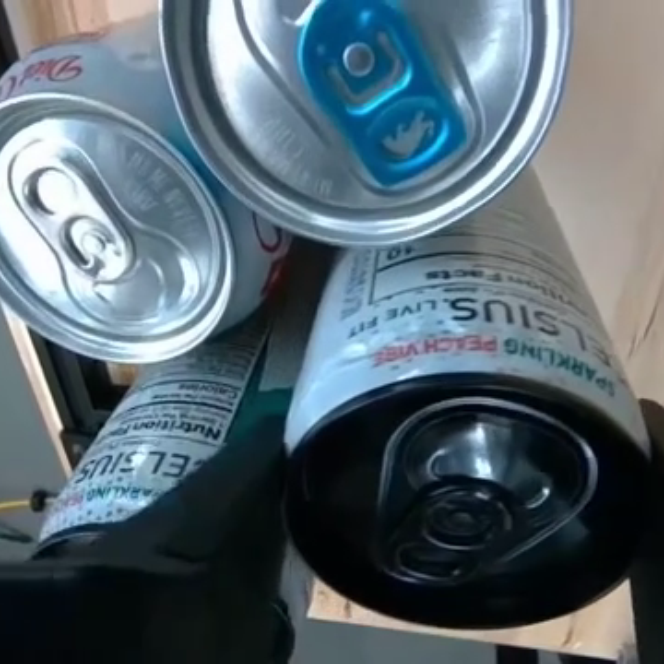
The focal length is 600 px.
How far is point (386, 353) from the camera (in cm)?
8.2
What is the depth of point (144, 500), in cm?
10.9
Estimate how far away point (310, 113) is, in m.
0.083
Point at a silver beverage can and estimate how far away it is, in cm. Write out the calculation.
Location: (120, 251)
Edge pixels: (18, 63), (189, 349)
Size in pixels = √((189 − 18)² + (349 − 63)²) = 333 px
True size ≈ 6.0 cm
Depth = focal length × true size / size in pixels = 600 × 6.0 / 333 = 10.8 cm
